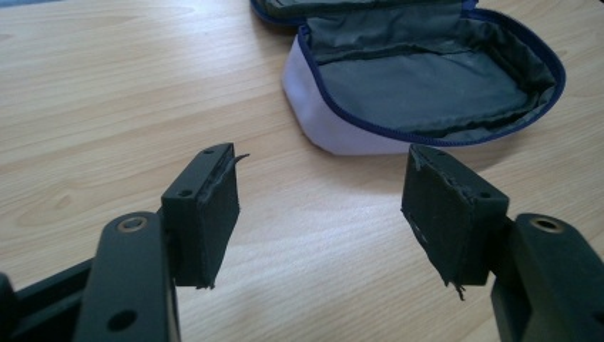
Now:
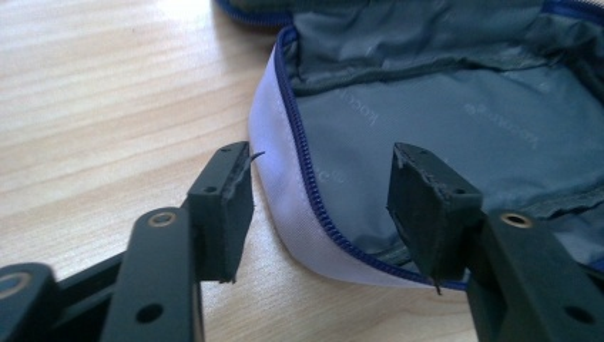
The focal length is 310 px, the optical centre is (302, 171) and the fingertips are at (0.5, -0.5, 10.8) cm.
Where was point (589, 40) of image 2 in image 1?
[493, 33]
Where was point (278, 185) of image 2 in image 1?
[303, 101]
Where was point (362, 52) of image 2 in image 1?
[349, 41]
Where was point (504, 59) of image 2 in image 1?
[443, 47]
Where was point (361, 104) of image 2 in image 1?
[350, 71]
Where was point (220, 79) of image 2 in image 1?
[260, 59]
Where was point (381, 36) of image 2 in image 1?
[360, 32]
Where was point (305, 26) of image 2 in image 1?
[314, 25]
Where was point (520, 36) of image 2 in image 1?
[451, 33]
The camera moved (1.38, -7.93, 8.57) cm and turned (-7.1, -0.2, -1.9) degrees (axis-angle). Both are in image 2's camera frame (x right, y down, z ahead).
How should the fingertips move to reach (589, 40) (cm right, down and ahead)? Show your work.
In image 1: (493, 33)
Lens distortion: small
Corrected for the turn = (493, 33) rotated by (7.1, 0.2, 1.9) degrees = (513, -9)
Parallax in x = 513 - 589 = -76 px
Pixels from centre = 513 - 302 = 211 px
Depth = (focal length × move right - pixels from centre × move ahead) / parallax = (310 × 1.38 - 211 × 8.57) / (-76) = (427.8 - 1808.27) / (-76) = -1380.47 / (-76) = 18.2 cm
Right of the camera ≈ 17.0 cm
Down from the camera ≈ -7.7 cm
Offset = (right, down, depth) - fingertips = (17.0, -7.7, 18.2) - (0.5, -0.5, 10.8) = (16.5, -7.2, 7.4) cm
Between the fingers? no
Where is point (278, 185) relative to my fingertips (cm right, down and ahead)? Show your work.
In image 1: (303, 101)
Lens distortion: small
Corrected for the turn = (303, 101) rotated by (7.1, 0.2, 1.9) degrees = (307, 59)
Parallax in y = 59 - 185 = -126 px
Pixels from centre = 59 - 171 = -112 px
Depth = (focal length × move down - pixels from centre × move ahead) / parallax = (310 × (-7.93) - (-112) × 8.57) / (-126) = (-2458.3 - (-959.84)) / (-126) = -1498.46 / (-126) = 11.9 cm
Right of the camera = (x - centre x) × depth / focal length = (278 - 302) × 11.9 / 310 = -0.9 cm
Down from the camera = (y - centre y) × depth / focal length = (185 - 171) × 11.9 / 310 = 0.5 cm
Offset = (right, down, depth) - fingertips = (-0.9, 0.5, 11.9) - (0.5, -0.5, 10.8) = (-1.4, 1.0, 1.1) cm
Between the fingers? maybe
